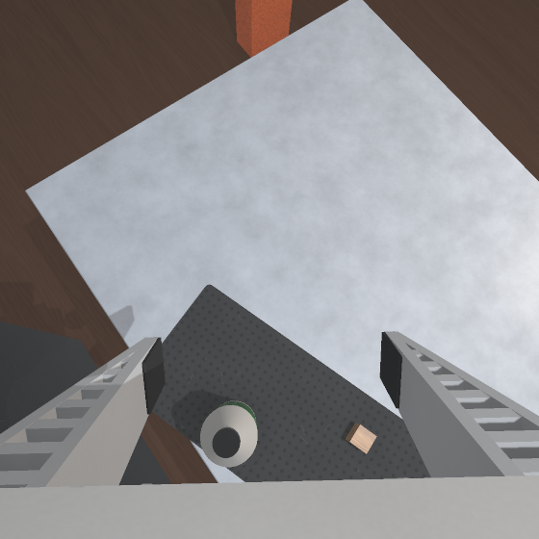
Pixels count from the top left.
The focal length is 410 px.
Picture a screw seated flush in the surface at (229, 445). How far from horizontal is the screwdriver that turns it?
90°.
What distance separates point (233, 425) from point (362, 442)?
9.2 in.
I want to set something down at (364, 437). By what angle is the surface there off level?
0°.
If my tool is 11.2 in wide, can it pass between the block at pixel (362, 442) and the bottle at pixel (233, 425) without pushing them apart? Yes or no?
No.
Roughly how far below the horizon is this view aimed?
75°.
